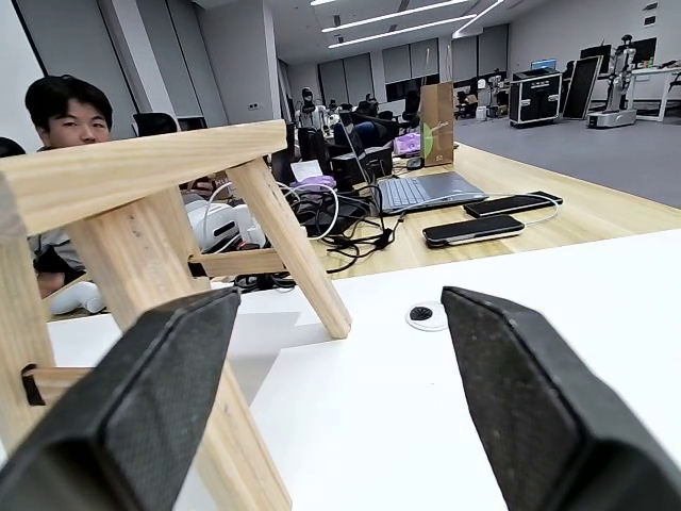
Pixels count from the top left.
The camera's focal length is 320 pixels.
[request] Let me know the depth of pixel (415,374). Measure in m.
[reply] The camera is 0.296 meters from pixel (415,374).
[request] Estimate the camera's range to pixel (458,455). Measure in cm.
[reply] About 22.3 centimeters from the camera.
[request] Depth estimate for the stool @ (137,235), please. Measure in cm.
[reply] Estimated at 15.0 centimeters.
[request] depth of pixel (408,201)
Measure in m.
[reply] Pixel (408,201) sits about 0.783 meters away.
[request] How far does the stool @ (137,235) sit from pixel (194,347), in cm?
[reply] Looks like 10.3 centimeters.
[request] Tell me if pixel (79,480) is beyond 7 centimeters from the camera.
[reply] No
